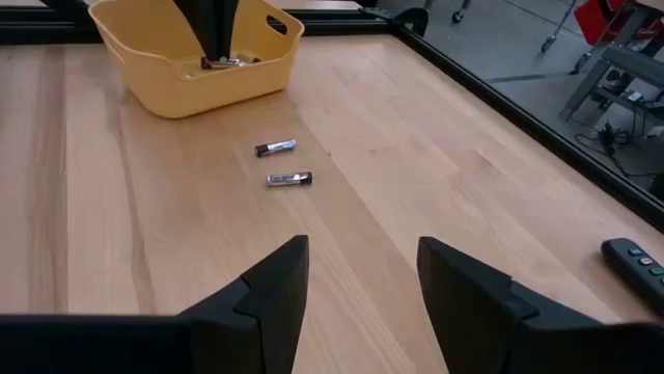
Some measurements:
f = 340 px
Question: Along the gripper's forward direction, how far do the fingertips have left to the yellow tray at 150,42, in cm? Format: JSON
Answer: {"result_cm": 33.2}

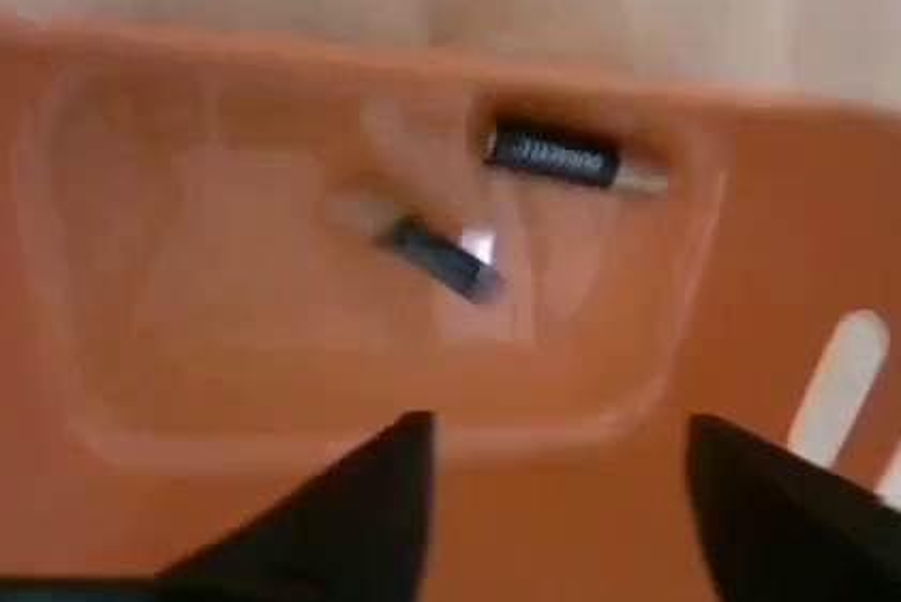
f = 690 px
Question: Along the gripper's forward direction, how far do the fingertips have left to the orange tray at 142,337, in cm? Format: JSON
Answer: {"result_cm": 6.6}

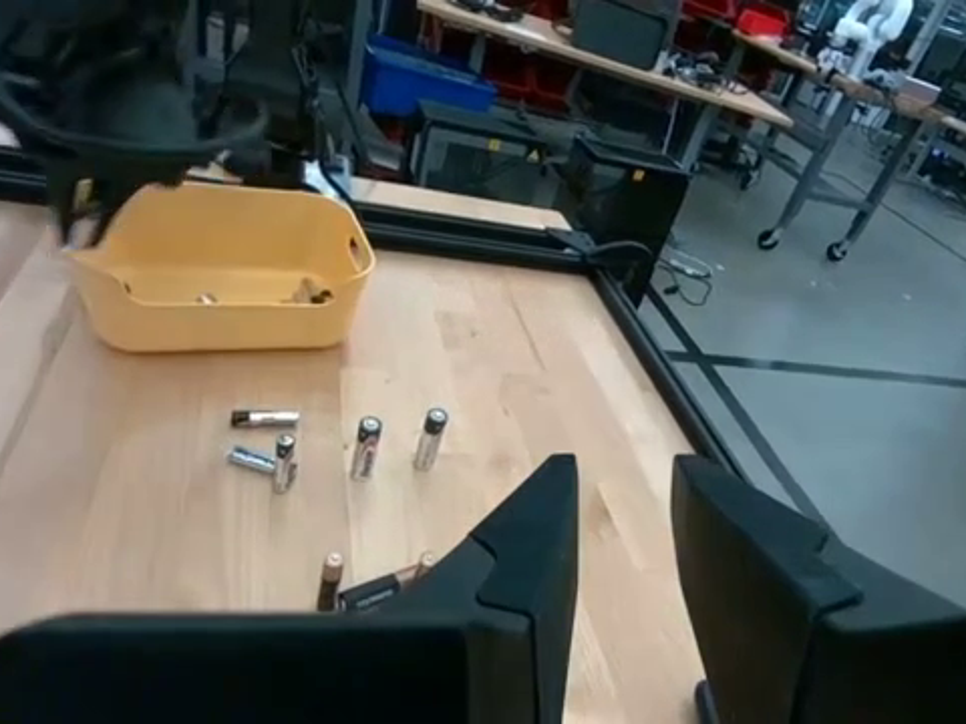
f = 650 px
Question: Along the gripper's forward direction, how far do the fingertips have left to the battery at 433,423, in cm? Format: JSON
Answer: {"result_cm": 29.7}

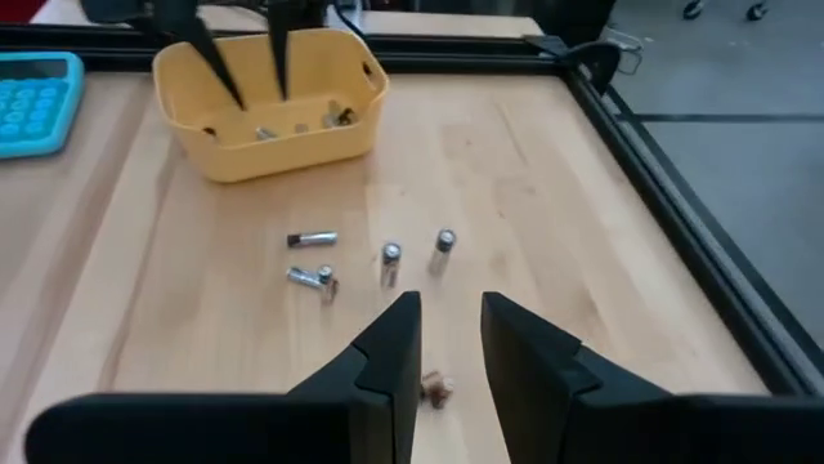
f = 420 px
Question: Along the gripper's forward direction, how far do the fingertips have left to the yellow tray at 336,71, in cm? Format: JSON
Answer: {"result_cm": 40.9}

